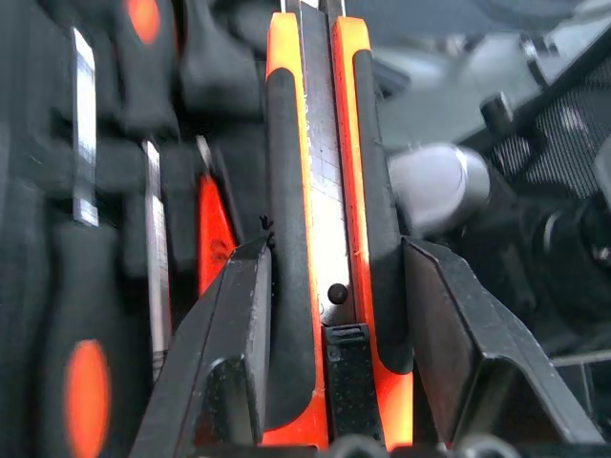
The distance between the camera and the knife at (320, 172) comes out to 11 cm.
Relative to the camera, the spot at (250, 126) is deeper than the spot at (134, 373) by 5 cm.
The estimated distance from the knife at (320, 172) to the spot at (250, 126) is 7 cm.
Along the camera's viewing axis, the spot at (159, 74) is 16 cm out.
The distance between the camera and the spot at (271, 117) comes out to 12 cm.
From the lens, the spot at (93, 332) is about 12 cm away.
